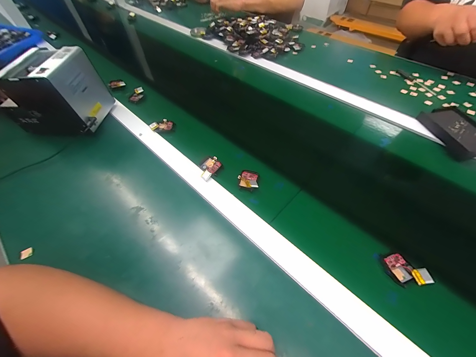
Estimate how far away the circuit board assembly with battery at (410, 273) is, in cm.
31.0
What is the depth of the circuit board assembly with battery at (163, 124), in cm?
51.8
